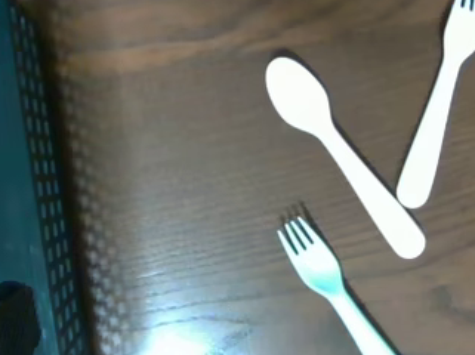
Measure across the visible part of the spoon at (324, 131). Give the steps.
Physical span ~ 16.0 cm
Opposite edges: (271, 61), (417, 255)
Apparent span = sqrt((417 - 271)**2 + (255 - 61)**2) = 243 px
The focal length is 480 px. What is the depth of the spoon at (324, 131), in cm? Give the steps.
Distance = focal length * physical span / apparent span = 480 * 16.0 / 243 = 31.6 cm
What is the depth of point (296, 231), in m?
0.318
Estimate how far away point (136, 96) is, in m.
0.318
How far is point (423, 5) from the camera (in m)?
0.329
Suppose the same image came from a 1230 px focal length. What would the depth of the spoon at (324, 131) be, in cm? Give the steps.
Distance = focal length * physical span / apparent span = 1230 * 16.0 / 243 = 81.0 cm
